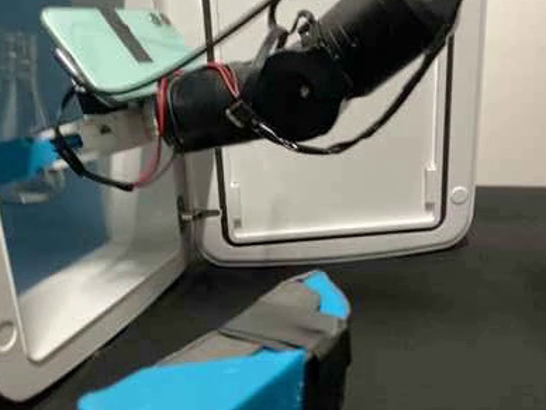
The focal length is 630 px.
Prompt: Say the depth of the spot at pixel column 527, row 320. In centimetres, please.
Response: Around 48.2 centimetres

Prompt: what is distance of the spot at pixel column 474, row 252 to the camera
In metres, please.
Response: Around 0.607 metres

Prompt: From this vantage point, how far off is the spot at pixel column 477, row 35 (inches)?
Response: Around 22.3 inches

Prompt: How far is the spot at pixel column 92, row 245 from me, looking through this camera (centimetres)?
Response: Around 59.5 centimetres

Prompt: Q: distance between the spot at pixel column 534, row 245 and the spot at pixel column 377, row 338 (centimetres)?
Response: Around 23.0 centimetres

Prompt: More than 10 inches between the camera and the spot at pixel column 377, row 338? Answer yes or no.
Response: Yes

